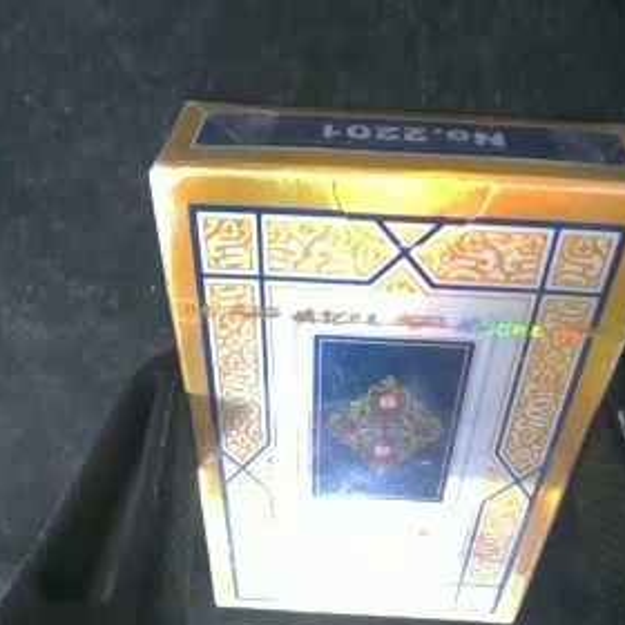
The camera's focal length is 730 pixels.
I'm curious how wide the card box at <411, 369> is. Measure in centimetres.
6.6 cm
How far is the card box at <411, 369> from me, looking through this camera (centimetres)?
11.2 cm
